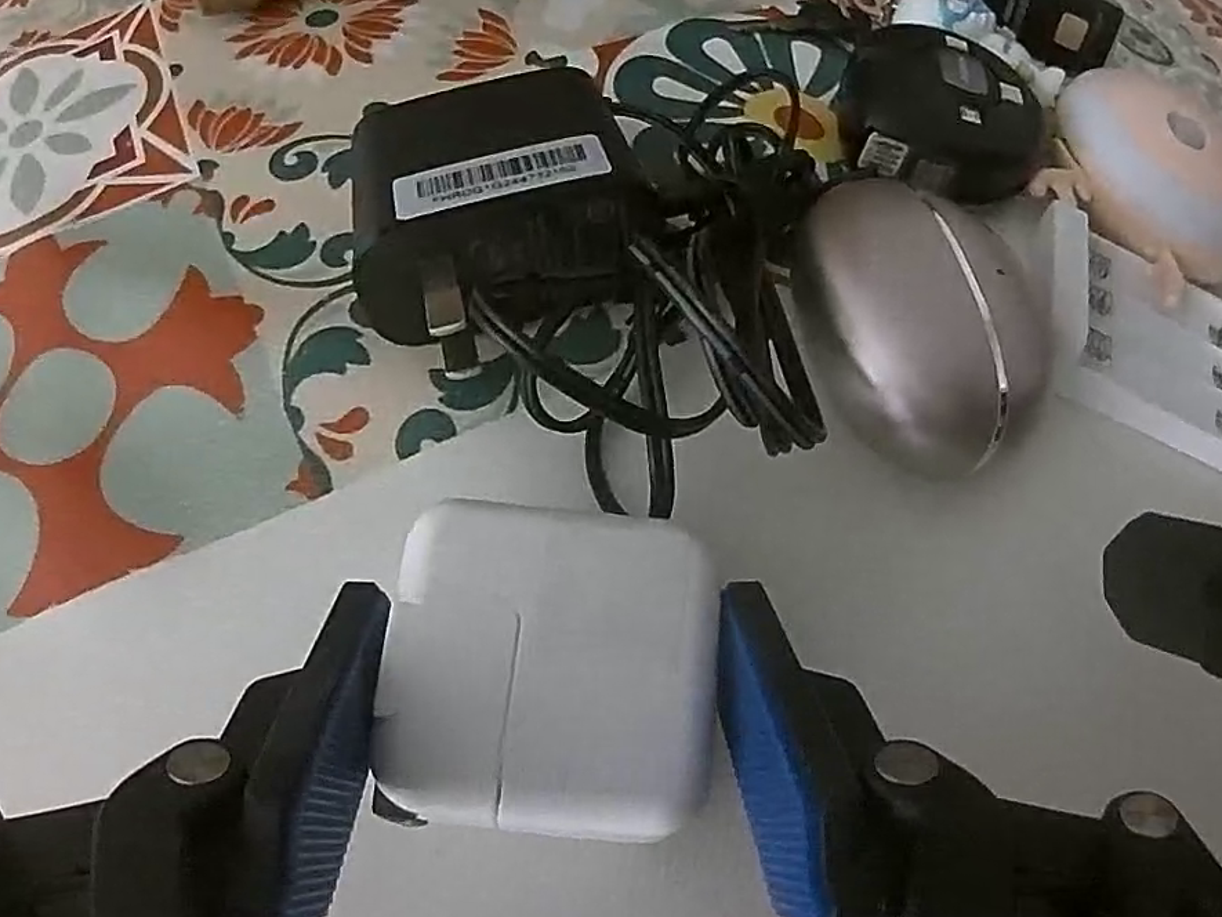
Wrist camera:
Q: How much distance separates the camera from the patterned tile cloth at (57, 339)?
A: 16.0 centimetres.
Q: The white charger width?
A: 4.1 centimetres.
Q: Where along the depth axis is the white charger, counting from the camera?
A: 10.2 centimetres.
